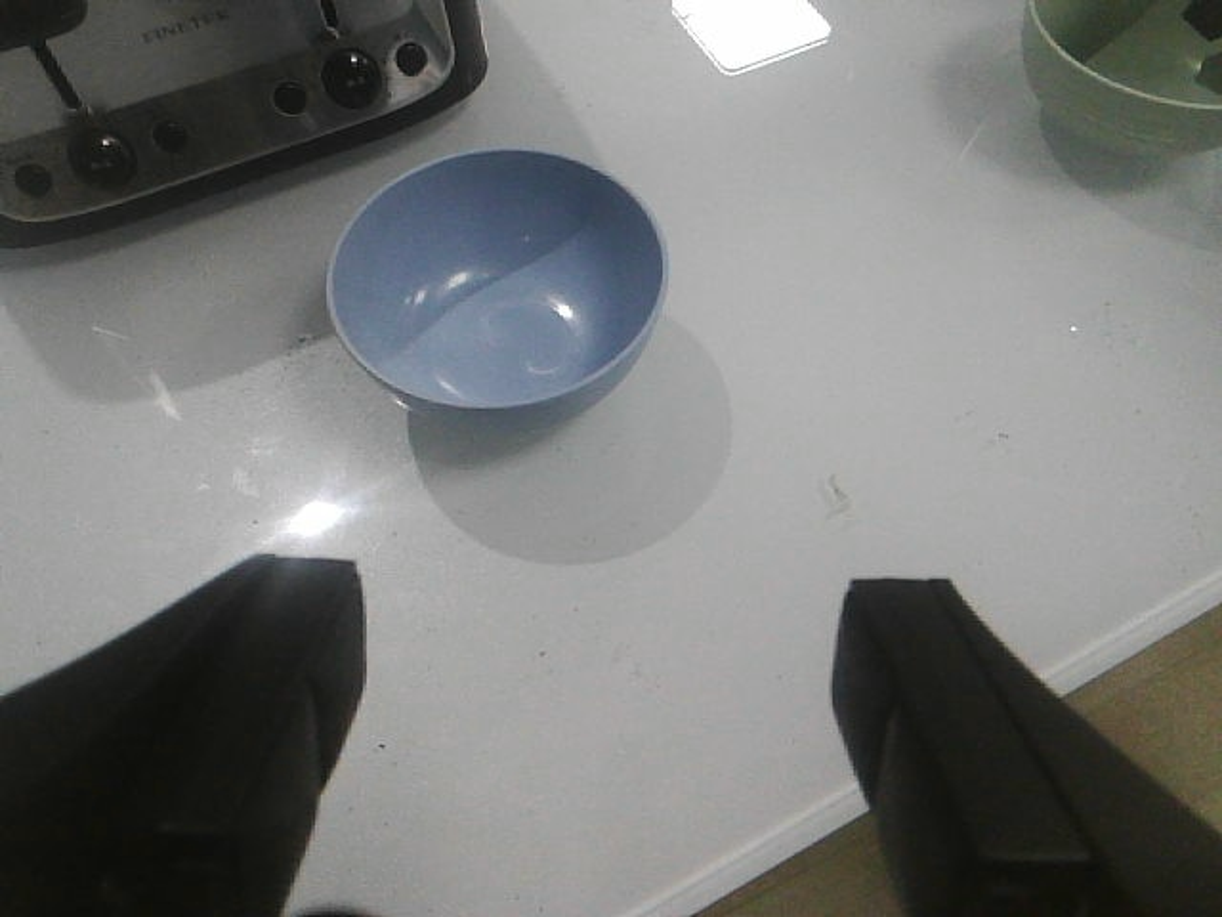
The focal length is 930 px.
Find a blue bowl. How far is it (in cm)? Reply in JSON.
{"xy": [499, 277], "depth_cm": 43.3}
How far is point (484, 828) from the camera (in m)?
0.314
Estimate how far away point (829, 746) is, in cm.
32.5
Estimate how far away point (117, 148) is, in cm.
41.5
